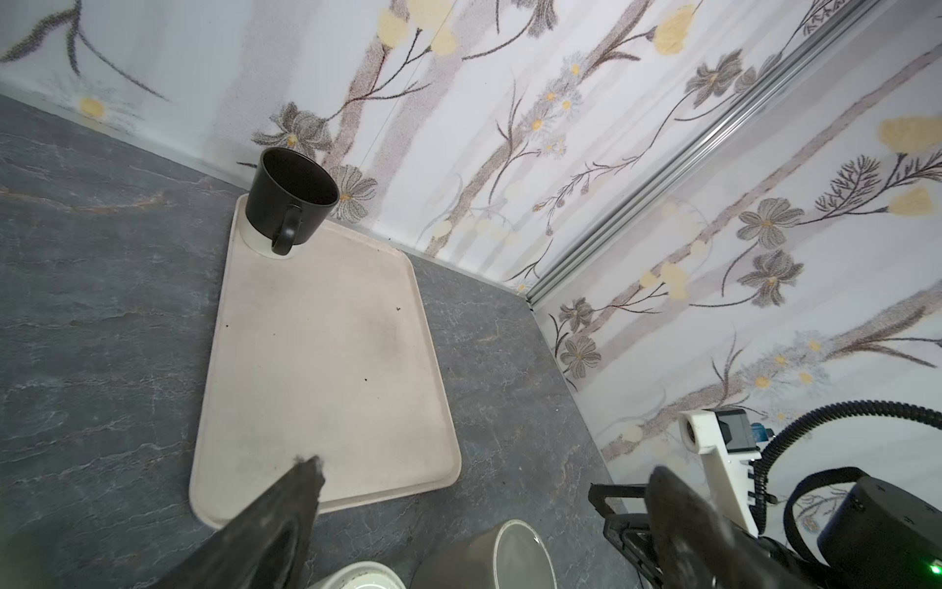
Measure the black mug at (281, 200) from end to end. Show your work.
Actual size ≈ 10.8 cm
Edges: (257, 231), (313, 161)
Size in pixels = sqrt((313 - 257)^2 + (231 - 161)^2) = 90 px
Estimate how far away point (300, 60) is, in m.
0.420
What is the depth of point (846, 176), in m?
0.598
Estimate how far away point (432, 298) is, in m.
0.610
